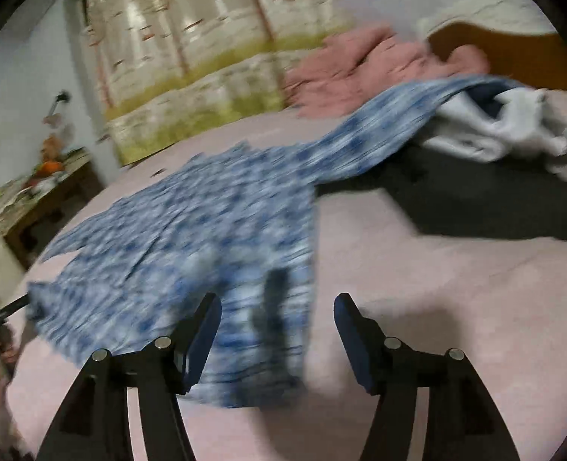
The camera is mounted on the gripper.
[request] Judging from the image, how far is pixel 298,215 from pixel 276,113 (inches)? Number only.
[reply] 34.8
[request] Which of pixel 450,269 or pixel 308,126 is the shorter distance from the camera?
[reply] pixel 450,269
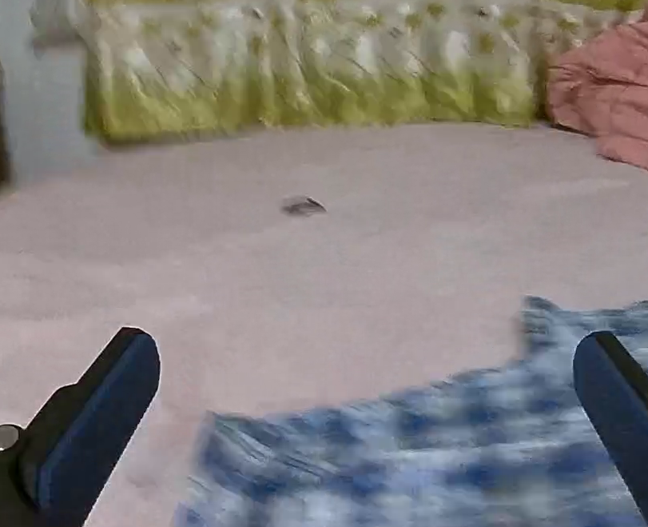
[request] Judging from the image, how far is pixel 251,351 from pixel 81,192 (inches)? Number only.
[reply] 23.2
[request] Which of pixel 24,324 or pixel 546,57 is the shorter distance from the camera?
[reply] pixel 24,324
